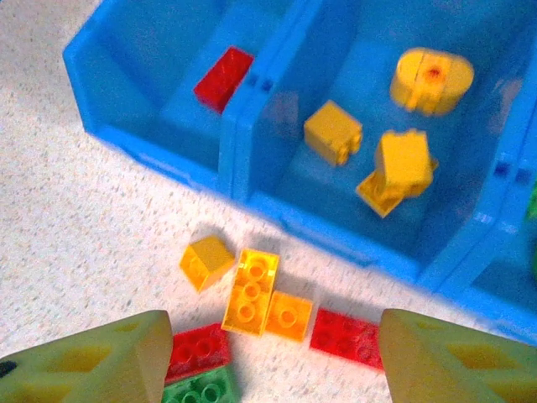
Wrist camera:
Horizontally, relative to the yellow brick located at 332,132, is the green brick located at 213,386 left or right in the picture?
left

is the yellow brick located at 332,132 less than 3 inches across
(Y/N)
Y

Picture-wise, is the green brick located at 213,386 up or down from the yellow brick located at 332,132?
down

